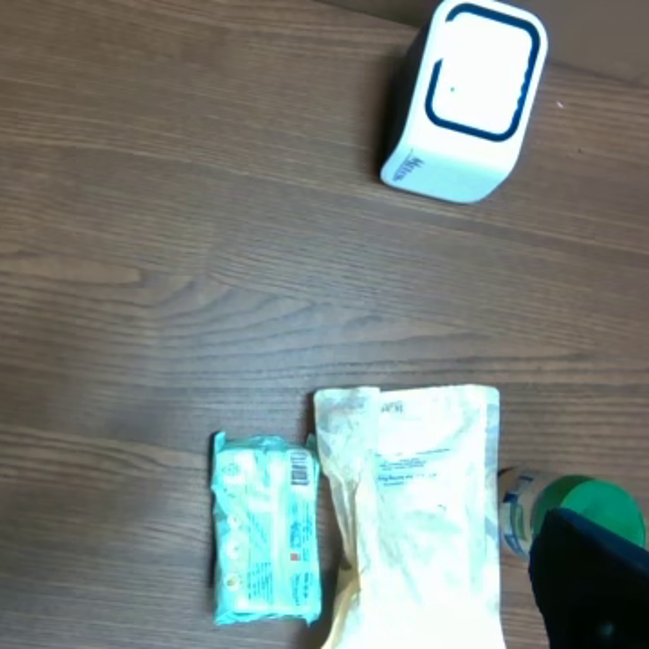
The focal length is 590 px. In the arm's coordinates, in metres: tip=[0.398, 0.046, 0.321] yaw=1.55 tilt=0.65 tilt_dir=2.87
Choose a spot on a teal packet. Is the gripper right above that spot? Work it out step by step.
Teal packet: pixel (267, 469)
Where the gripper would land: (162, 449)
Error right in the picture ≈ 0.071 m
Error up in the picture ≈ -0.013 m
Picture right, in the arm's axes = (cos(yaw), sin(yaw)) = (cos(1.55), sin(1.55)) = (0.021, 1.000)
Picture up, in the arm's axes = (-sin(yaw), cos(yaw)) = (-1.000, 0.021)
Move = error right × picture right + error up × picture up = 0.071 × (0.021, 1.000) + (-0.013) × (-1.000, 0.021) = (0.014, 0.071) m
Target = tip + move = (0.398, 0.046) + (0.014, 0.071) = (0.412, 0.117) m
Length of the move = √(0.014² + 0.071²) = 0.072 m
Lined up (within 0.02 m)? 0.072 ≥ 0.02, so no
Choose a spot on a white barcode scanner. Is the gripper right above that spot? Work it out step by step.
White barcode scanner: pixel (475, 60)
Where the gripper would land: (162, 449)
Error right in the picture ≈ 0.206 m
Error up in the picture ≈ 0.274 m
Picture right, in the arm's axes = (cos(yaw), sin(yaw)) = (cos(1.55), sin(1.55)) = (0.021, 1.000)
Picture up, in the arm's axes = (-sin(yaw), cos(yaw)) = (-1.000, 0.021)
Move = error right × picture right + error up × picture up = 0.206 × (0.021, 1.000) + 0.274 × (-1.000, 0.021) = (-0.270, 0.212) m
Target = tip + move = (0.398, 0.046) + (-0.270, 0.212) = (0.128, 0.258) m
Length of the move = √((-0.270)² + 0.212²) = 0.343 m
Lined up (within 0.02 m)? 0.343 ≥ 0.02, so no
